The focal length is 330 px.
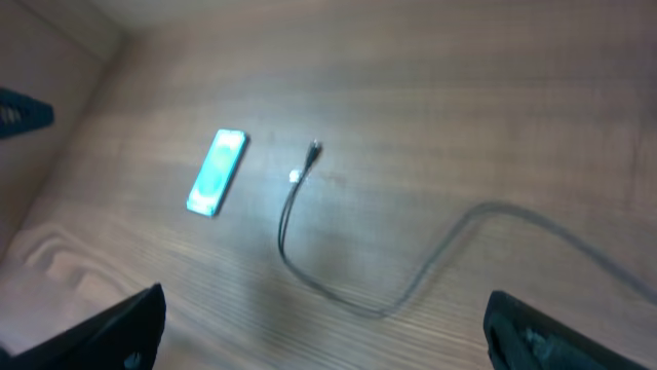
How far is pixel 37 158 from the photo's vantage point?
80.0 centimetres

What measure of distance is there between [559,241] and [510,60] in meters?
0.225

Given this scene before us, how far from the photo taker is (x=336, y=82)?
516mm

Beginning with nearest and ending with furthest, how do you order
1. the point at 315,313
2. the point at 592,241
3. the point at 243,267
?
the point at 592,241 → the point at 315,313 → the point at 243,267

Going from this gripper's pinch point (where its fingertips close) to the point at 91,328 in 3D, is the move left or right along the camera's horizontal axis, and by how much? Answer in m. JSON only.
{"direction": "left", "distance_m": 0.048}

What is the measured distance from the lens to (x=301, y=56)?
0.575 m

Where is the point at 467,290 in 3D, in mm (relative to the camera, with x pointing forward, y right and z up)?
(333, 143, -107)

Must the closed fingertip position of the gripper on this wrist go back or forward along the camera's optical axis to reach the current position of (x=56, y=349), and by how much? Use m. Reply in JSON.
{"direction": "back", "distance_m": 0.035}

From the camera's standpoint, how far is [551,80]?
0.375 m

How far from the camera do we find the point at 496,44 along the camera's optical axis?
0.422 m

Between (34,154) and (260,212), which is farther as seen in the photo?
(34,154)

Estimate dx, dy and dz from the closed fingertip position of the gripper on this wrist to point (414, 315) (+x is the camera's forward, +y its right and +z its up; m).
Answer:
(0.251, 0.093, -0.101)

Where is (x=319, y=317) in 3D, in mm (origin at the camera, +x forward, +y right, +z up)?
(389, -6, -155)

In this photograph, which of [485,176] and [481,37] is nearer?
[485,176]

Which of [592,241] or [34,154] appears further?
[34,154]

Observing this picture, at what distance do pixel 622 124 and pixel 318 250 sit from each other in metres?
0.349

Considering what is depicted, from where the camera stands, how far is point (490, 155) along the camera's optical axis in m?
0.373

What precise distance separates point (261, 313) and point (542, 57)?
18.24 inches

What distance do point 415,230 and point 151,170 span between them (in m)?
0.513

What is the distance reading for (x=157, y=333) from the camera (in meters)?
0.090

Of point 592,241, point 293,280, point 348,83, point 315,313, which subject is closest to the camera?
point 592,241

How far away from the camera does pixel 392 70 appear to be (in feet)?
1.568

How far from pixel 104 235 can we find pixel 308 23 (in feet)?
1.807

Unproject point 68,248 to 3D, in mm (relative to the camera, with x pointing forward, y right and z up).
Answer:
(660, -515, -128)

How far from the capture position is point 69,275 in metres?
0.627

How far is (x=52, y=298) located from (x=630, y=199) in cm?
88.2

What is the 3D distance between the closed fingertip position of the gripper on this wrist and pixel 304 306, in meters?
0.328
